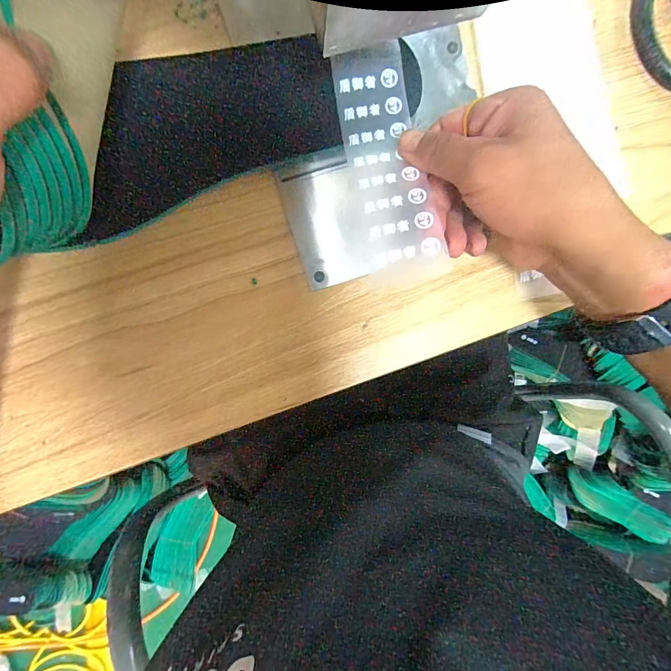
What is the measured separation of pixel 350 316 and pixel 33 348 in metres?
0.196

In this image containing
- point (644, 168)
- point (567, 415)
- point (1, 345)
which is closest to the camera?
point (1, 345)

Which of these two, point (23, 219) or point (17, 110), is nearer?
point (17, 110)

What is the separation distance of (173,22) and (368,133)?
0.453ft

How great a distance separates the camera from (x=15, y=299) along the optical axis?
0.720 feet

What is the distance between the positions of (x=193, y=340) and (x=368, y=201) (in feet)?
0.456

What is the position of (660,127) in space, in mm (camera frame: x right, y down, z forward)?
(229, -147, 255)

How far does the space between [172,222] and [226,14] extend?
133mm

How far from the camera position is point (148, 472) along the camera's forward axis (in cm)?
87.8

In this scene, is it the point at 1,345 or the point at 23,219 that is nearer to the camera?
the point at 23,219

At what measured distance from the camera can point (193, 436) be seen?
23.4cm

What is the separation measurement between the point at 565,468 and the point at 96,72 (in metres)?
1.154

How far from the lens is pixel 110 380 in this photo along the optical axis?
0.747 feet

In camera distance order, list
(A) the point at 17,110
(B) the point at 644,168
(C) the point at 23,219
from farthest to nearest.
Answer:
(B) the point at 644,168, (C) the point at 23,219, (A) the point at 17,110

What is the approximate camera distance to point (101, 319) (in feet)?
0.742

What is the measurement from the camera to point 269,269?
0.774 ft

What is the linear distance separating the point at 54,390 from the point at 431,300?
0.247m

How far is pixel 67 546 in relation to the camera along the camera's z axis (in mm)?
767

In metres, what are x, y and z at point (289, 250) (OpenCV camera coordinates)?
(-0.030, -0.055, 0.236)

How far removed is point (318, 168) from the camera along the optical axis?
229mm

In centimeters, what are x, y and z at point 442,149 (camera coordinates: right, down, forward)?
(5.8, -10.0, 19.4)

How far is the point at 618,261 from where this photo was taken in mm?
168
